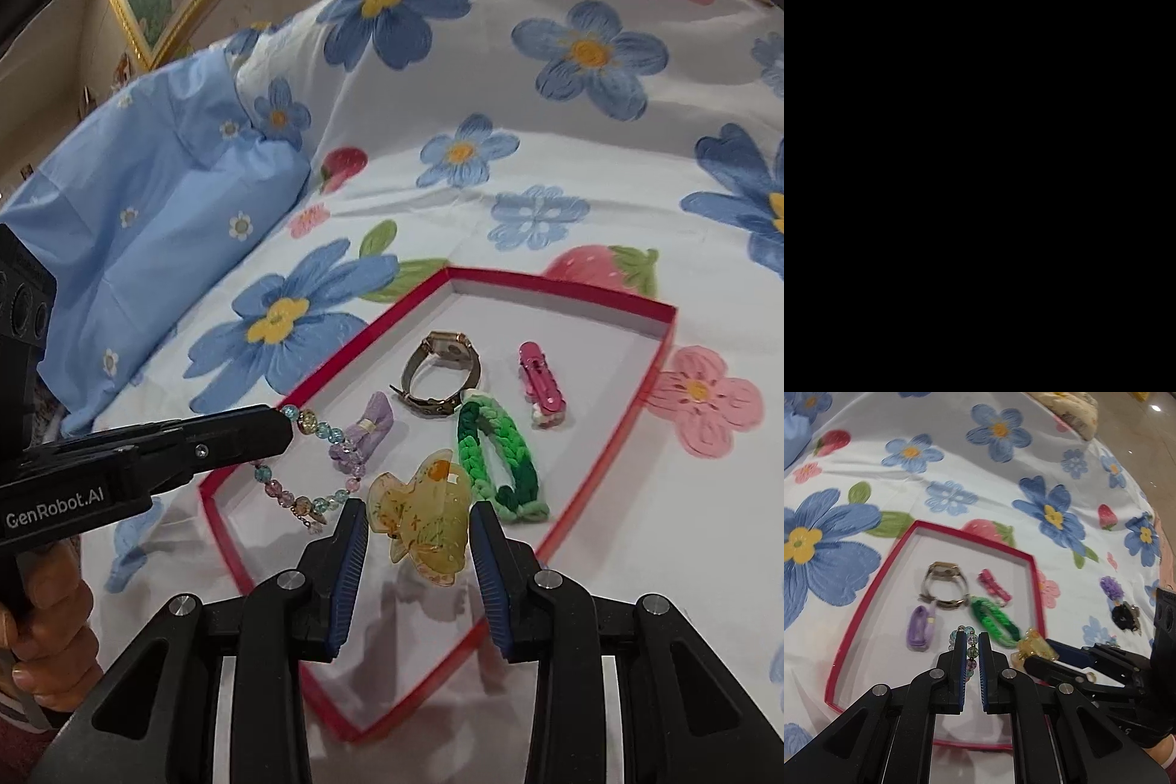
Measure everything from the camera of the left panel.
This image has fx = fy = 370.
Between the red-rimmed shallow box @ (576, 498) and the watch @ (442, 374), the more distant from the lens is the watch.
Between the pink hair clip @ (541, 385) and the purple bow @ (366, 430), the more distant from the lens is the purple bow.
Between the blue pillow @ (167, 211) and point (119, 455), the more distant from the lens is the blue pillow @ (167, 211).
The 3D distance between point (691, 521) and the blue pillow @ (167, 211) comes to 83.9 centimetres.
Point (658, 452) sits 15.4 centimetres from the camera.
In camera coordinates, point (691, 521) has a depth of 12.3 centimetres.
